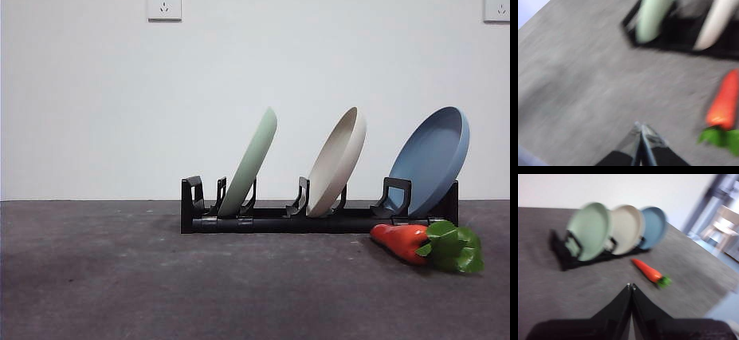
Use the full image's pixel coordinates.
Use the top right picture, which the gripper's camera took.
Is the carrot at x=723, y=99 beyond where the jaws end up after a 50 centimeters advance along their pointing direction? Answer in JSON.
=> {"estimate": false}
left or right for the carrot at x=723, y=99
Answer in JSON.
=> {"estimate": "right"}
